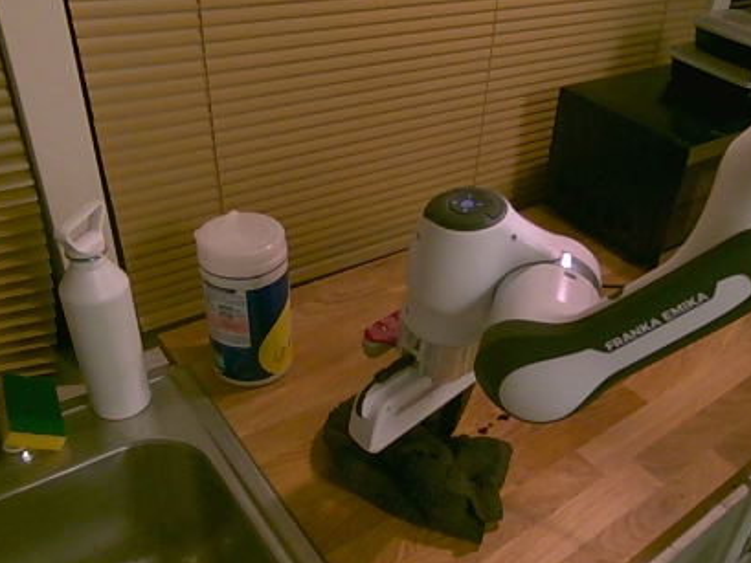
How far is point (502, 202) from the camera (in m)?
0.63
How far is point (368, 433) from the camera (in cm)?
69.9
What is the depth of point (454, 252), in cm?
61.0
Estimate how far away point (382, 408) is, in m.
0.68
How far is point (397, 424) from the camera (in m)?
0.72
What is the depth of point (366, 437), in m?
0.70
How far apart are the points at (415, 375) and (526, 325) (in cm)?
17.2
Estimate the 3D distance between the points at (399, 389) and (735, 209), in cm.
33.8
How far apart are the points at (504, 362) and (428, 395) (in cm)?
18.5
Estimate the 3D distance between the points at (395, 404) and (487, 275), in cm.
15.9
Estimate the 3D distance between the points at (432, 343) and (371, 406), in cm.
8.3
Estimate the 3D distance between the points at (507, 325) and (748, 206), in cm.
19.8
